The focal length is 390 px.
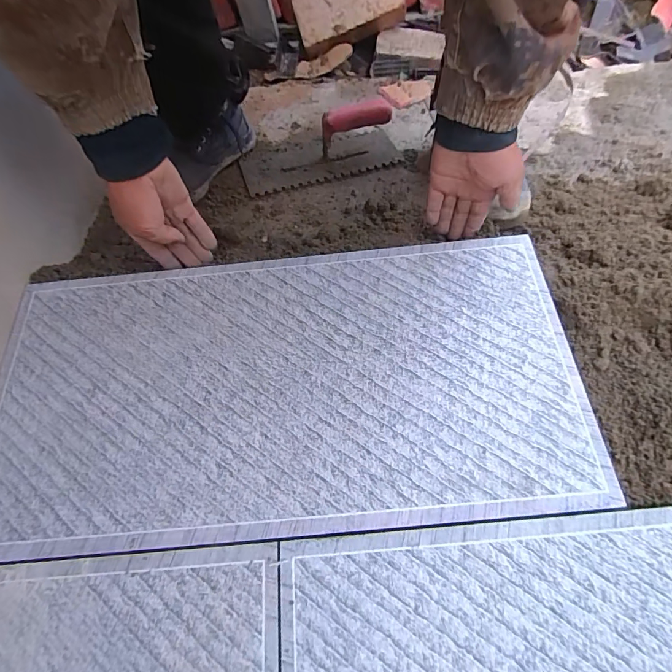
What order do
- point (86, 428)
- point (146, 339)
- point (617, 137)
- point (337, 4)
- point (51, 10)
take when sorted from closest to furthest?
point (51, 10) < point (86, 428) < point (146, 339) < point (617, 137) < point (337, 4)

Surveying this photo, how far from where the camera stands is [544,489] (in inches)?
13.01

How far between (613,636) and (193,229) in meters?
0.582

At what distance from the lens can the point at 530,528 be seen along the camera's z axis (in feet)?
1.041

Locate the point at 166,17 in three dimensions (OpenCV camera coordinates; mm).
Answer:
(-204, -383, 498)

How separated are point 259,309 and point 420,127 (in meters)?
0.539

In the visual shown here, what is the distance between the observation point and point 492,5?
298 mm

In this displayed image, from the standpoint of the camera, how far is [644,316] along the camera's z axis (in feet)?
1.321

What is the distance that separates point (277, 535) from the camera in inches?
12.93

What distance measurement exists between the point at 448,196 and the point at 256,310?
275 millimetres

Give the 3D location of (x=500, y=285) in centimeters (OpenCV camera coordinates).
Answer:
(18.2, -5.5, 43.1)

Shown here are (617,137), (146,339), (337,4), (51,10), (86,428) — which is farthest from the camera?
(337,4)

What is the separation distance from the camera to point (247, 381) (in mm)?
398

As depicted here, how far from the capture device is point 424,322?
0.415 m

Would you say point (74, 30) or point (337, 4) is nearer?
point (74, 30)

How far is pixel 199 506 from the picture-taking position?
1.128ft

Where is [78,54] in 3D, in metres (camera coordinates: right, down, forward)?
(-0.206, -0.223, 0.328)

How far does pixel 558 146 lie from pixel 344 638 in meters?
0.801

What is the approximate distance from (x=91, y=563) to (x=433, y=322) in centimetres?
38.8

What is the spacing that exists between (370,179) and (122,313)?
1.462ft

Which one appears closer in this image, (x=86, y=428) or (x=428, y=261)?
(x=86, y=428)

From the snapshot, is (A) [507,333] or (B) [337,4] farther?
(B) [337,4]

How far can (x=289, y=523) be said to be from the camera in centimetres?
33.2
